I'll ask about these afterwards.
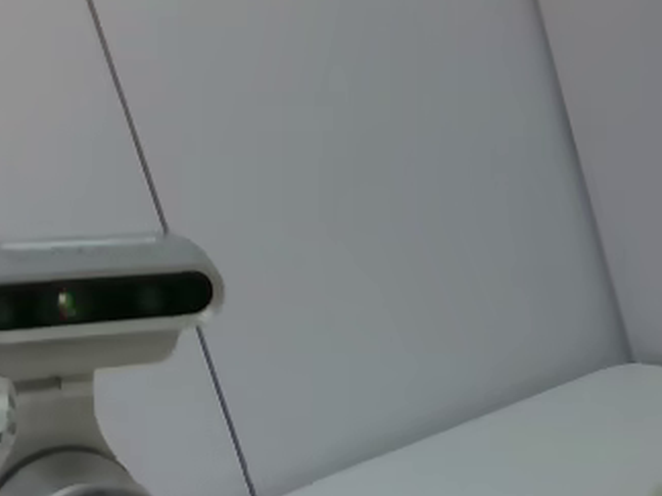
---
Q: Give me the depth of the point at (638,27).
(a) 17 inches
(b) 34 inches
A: b
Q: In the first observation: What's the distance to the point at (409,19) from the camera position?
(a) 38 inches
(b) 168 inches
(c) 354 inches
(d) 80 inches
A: a
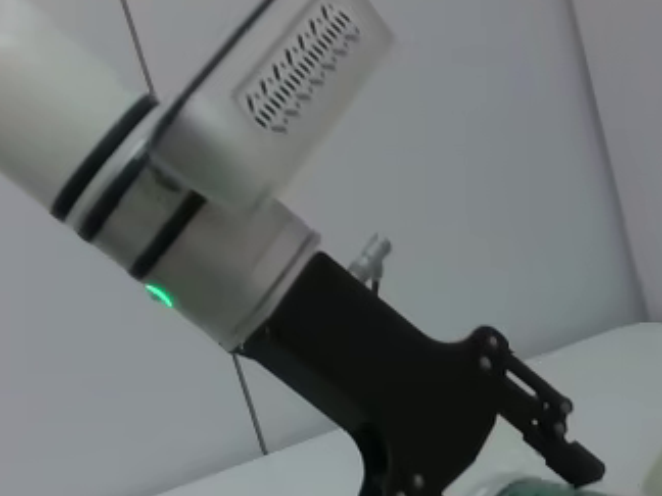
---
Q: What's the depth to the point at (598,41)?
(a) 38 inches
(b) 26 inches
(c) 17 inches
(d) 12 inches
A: a
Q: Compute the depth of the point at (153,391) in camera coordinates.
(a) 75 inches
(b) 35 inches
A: b
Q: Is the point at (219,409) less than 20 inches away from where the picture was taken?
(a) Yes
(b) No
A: b
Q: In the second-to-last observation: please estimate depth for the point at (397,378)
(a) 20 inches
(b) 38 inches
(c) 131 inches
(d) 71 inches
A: b
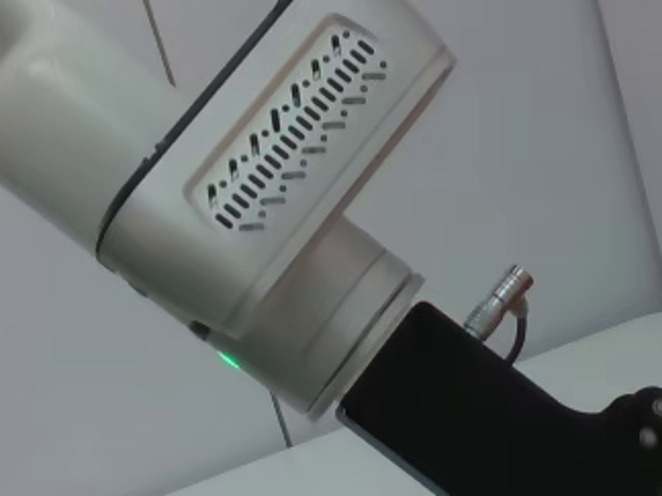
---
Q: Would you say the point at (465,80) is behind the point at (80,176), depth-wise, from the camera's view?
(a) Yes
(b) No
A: a
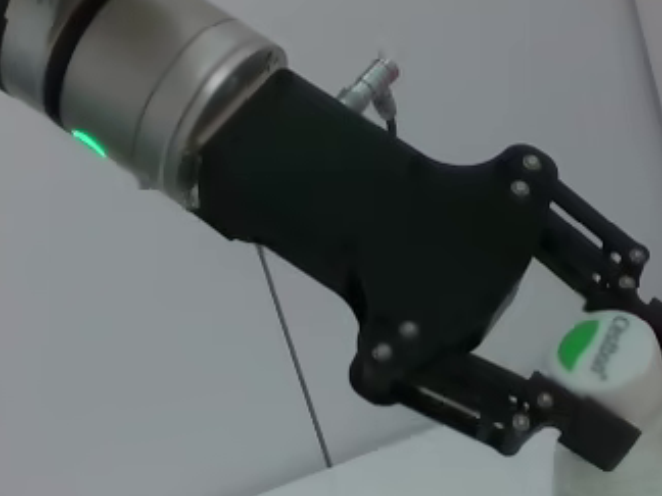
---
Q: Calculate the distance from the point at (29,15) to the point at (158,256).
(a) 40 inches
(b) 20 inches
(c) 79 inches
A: b
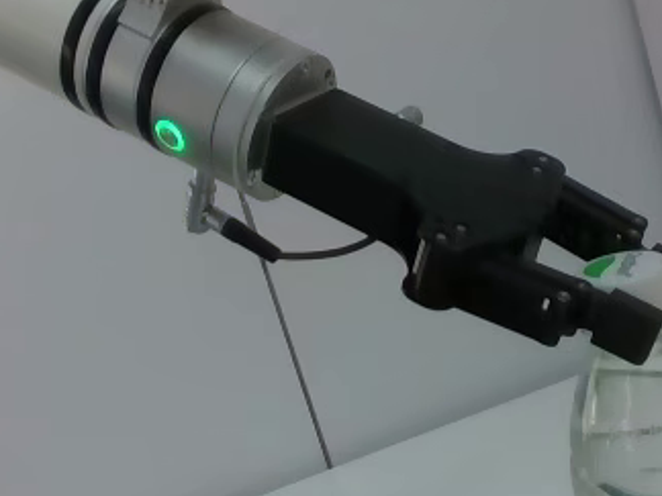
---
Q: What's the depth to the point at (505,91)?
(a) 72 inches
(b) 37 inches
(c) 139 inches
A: b
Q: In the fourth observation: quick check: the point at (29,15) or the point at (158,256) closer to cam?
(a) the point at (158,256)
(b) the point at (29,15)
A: b
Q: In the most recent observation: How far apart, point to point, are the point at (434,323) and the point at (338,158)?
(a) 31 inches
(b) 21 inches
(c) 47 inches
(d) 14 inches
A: b
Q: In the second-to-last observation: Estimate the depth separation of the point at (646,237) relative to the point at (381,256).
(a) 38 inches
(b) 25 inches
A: b
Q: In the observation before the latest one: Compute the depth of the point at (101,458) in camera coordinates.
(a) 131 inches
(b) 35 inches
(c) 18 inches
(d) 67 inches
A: b
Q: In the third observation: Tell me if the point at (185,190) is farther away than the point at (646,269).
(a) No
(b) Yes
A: a
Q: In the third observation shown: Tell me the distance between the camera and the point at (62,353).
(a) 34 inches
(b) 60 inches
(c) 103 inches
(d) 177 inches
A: a
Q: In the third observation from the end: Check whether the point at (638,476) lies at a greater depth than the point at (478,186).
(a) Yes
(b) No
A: b
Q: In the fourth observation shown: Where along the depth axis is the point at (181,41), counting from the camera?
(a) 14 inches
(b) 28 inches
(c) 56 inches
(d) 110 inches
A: a
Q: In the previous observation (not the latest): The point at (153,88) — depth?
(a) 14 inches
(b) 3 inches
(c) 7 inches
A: a
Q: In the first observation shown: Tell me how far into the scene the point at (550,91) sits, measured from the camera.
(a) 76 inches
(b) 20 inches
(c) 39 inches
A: c
